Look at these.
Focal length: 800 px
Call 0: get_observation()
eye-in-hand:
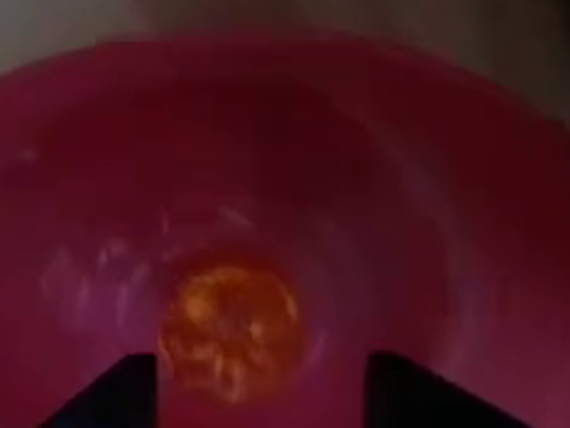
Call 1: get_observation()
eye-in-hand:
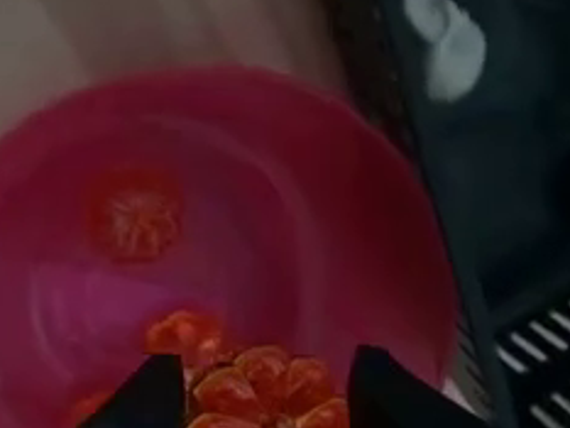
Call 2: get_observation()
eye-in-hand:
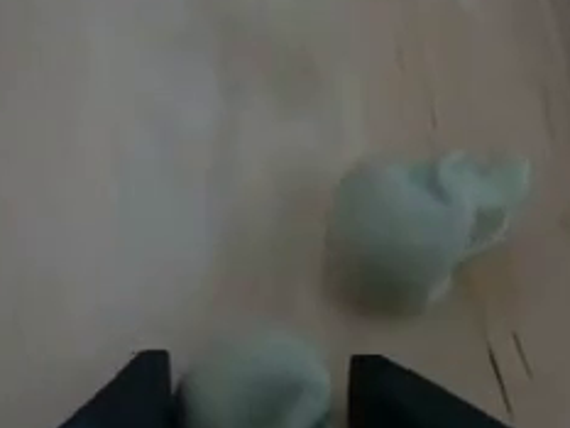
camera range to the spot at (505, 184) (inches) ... 5
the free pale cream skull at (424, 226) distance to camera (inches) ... 4
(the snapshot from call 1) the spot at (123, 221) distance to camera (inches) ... 7
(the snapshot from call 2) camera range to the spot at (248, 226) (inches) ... 5
